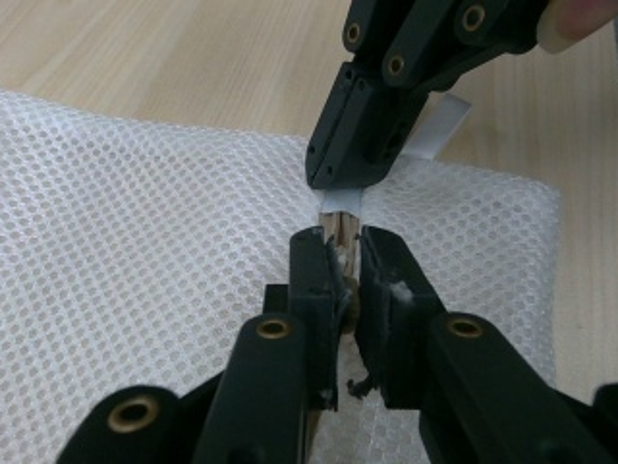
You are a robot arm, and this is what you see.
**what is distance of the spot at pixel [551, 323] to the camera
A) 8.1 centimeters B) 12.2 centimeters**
B

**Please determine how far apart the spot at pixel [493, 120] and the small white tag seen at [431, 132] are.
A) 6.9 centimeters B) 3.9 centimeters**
B

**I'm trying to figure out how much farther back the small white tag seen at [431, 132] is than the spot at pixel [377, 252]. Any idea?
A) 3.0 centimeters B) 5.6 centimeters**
B

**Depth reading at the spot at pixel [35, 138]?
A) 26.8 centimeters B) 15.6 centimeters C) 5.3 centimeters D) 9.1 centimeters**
B

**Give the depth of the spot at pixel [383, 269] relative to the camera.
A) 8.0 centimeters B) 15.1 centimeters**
A

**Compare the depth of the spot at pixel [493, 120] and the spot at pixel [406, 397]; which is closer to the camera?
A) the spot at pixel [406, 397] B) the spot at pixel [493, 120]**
A

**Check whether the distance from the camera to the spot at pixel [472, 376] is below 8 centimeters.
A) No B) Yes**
B

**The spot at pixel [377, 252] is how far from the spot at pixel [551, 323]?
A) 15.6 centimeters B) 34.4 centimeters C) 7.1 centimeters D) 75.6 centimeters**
C

